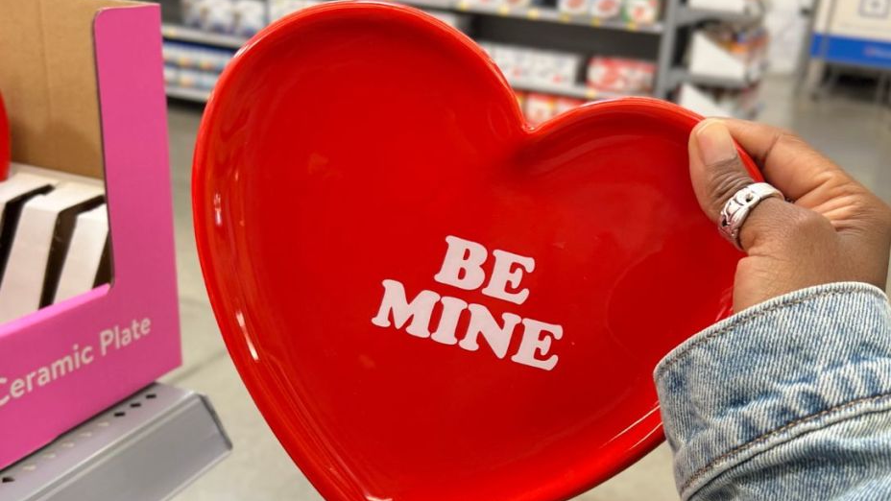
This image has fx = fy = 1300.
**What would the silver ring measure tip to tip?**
About 2.5 centimetres, I think.

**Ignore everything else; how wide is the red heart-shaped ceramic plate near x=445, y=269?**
Best guess: 21.6 centimetres.

